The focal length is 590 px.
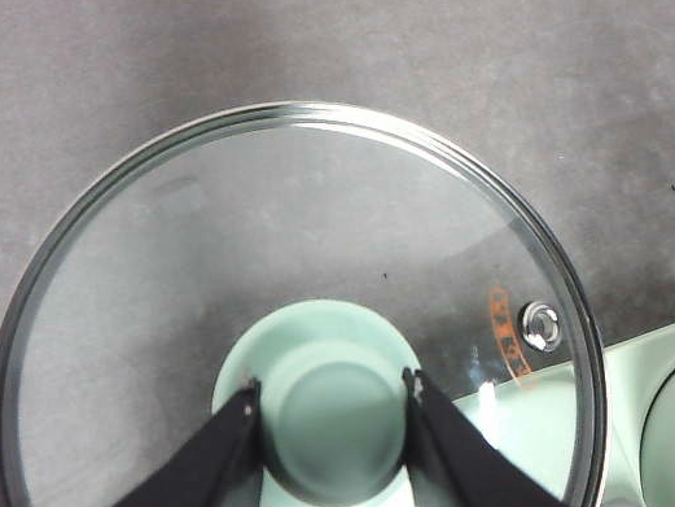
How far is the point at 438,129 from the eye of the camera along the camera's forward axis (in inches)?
16.44

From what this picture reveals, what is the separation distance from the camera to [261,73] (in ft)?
1.35

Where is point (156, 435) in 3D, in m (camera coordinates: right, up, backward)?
(-0.106, -0.106, -0.344)

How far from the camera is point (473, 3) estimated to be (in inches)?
17.55

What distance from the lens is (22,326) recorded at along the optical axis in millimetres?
144

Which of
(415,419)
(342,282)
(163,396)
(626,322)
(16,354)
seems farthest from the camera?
(626,322)

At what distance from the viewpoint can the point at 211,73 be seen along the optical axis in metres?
0.41

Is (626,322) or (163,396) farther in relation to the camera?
(626,322)

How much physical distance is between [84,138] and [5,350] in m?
0.28

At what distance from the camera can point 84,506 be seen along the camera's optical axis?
0.33 meters

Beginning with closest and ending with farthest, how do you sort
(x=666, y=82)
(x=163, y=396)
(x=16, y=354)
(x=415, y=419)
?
(x=415, y=419) < (x=16, y=354) < (x=163, y=396) < (x=666, y=82)

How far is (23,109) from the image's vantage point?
0.39 metres

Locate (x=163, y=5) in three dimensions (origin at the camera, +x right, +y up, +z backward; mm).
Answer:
(-122, 174, -415)

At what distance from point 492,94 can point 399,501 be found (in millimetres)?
341

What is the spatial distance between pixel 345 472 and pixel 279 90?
0.35 m

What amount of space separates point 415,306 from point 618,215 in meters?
0.17

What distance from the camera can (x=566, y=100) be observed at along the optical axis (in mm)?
434

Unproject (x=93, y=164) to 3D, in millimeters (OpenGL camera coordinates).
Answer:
(-158, 58, -383)

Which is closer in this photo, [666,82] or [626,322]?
[626,322]

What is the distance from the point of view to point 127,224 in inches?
6.19

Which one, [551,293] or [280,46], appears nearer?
[551,293]

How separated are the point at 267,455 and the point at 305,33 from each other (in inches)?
14.68
